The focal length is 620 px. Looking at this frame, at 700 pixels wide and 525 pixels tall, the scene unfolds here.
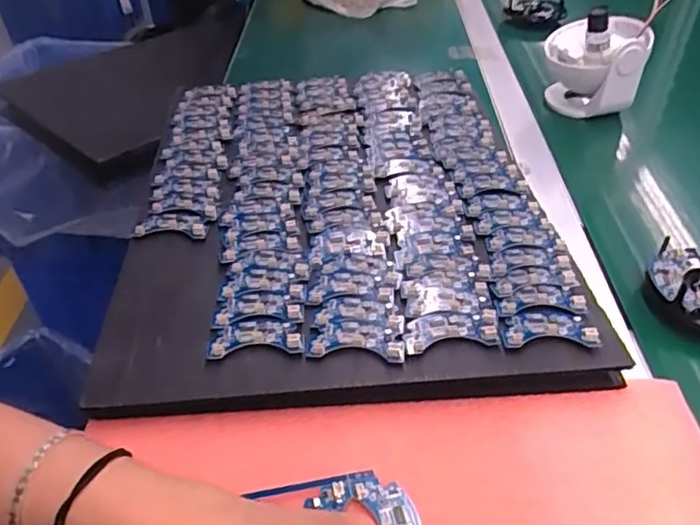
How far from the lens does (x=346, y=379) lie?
40.6 centimetres

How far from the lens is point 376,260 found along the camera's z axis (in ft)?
1.621

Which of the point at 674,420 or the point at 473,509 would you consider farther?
the point at 674,420

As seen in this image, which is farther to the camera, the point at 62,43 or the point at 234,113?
the point at 62,43

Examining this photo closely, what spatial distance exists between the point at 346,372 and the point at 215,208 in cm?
22.5

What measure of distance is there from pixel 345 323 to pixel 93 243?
856mm

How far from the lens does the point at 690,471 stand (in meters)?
0.375

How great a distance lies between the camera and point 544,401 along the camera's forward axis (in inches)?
16.66

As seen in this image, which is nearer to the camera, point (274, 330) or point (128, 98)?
point (274, 330)

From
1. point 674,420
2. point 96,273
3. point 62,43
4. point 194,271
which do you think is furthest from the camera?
point 62,43

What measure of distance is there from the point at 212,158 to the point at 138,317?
0.225 metres

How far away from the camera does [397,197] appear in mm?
569

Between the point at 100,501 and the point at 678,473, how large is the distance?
0.330 metres

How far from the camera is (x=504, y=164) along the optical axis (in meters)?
0.609

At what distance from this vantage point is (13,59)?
53.20 inches

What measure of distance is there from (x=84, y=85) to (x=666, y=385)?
122.6 cm

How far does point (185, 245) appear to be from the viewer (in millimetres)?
527

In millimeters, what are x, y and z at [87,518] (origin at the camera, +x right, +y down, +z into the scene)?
(-126, 123, 296)

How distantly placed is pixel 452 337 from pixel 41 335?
2.927ft

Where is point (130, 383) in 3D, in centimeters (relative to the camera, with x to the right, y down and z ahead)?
(-14.7, 8.1, 41.3)

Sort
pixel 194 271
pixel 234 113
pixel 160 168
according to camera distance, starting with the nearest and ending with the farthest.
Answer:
pixel 194 271 → pixel 160 168 → pixel 234 113

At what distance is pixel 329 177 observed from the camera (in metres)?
0.599

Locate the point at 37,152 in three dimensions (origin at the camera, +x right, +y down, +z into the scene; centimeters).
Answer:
(-55.1, -19.3, 108.7)
